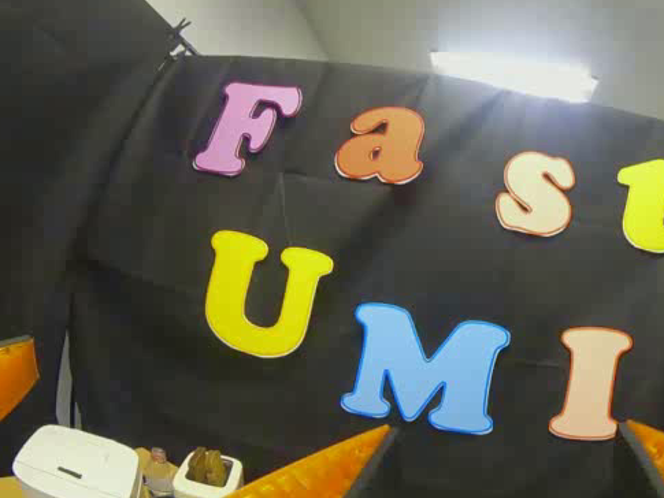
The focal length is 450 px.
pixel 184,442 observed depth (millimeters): 1077
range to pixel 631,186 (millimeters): 905
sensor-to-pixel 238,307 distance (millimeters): 1088
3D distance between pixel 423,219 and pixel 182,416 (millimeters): 880
